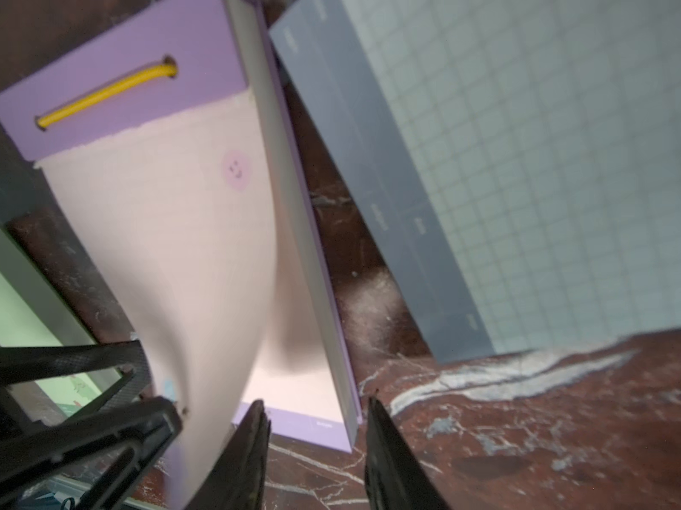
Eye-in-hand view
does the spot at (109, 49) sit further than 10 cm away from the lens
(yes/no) No.
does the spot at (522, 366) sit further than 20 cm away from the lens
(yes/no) No.
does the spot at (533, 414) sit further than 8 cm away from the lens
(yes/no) Yes.
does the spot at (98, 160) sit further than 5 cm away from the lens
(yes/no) Yes.
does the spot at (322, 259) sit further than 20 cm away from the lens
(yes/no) No.
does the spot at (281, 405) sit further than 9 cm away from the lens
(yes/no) Yes.
